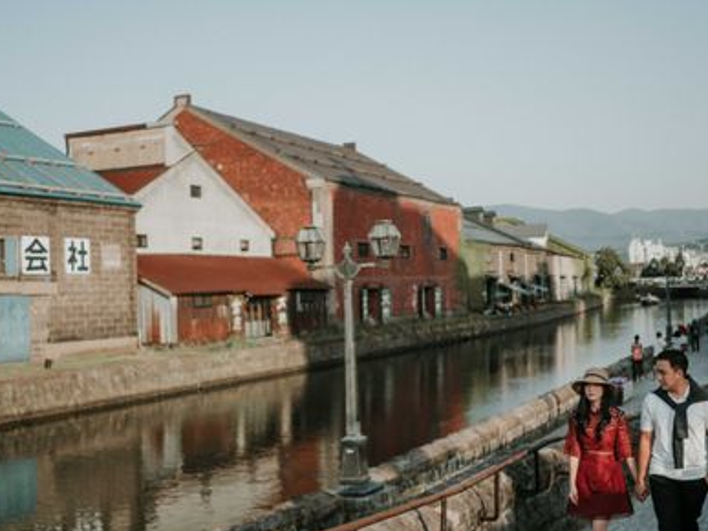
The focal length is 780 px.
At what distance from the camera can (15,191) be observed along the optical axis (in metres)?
24.2

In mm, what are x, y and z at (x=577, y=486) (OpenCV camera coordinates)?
(1849, 1825, 6399)

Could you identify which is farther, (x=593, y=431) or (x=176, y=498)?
(x=176, y=498)

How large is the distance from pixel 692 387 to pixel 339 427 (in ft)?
50.4

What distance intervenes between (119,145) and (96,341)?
1645 centimetres

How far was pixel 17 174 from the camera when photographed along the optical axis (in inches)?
984

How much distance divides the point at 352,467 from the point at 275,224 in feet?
102

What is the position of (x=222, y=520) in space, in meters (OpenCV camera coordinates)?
(-2.10, 4.08, 12.68)

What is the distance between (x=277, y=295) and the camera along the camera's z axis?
34.5 metres

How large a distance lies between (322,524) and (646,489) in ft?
17.9

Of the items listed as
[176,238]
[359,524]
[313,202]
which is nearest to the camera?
[359,524]

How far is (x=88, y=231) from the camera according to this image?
26.6 meters

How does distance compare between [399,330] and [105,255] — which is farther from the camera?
[399,330]

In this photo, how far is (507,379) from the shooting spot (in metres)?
30.0

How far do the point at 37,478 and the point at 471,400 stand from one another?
544 inches

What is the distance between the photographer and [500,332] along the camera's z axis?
51246mm

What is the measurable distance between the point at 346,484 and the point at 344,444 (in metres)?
0.54

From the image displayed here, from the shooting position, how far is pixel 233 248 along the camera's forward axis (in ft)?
123

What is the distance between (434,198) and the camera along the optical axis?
173 ft

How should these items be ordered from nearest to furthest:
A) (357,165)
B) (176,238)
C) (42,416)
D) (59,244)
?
1. (42,416)
2. (59,244)
3. (176,238)
4. (357,165)

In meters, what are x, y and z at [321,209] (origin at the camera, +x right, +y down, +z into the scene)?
(-1.66, -2.86, 40.36)

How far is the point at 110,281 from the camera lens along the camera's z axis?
27.2m

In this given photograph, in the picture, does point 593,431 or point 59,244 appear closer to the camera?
point 593,431
